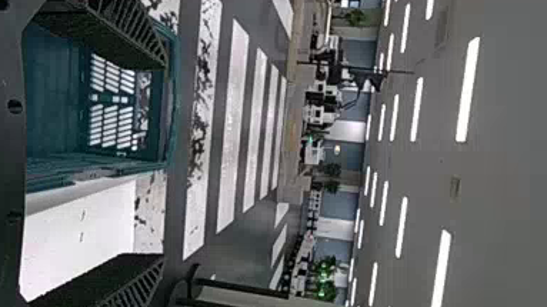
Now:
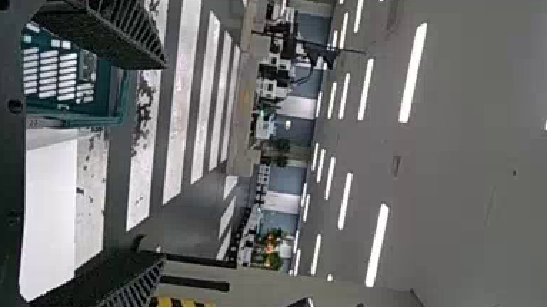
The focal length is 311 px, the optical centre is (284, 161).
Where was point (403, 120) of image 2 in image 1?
[460, 139]
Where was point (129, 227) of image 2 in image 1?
[186, 256]
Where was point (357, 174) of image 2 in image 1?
[413, 198]
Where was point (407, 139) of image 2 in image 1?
[467, 159]
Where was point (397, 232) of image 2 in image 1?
[462, 261]
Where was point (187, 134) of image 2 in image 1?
[238, 165]
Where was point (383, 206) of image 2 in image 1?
[444, 232]
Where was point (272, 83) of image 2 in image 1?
[319, 109]
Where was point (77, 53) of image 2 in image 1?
[133, 106]
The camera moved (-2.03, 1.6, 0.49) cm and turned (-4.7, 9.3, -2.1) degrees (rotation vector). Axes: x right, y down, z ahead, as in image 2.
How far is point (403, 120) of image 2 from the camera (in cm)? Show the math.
Same point in image 1: (460, 139)
Lens distortion: small
Corrected for the turn = (460, 139) rotated by (4.7, -9.3, 2.1) degrees = (401, 121)
Shift in x = 401 - 403 = -2 px, too small to triangulate
Depth by eye ≈ 408.6 cm
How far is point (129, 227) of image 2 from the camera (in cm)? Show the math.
Same point in image 1: (186, 256)
Lens distortion: small
Corrected for the turn = (186, 256) rotated by (4.7, -9.3, 2.1) degrees = (127, 229)
Shift in x = 127 - 129 = -2 px, too small to triangulate
Depth by eye ≈ 250.5 cm
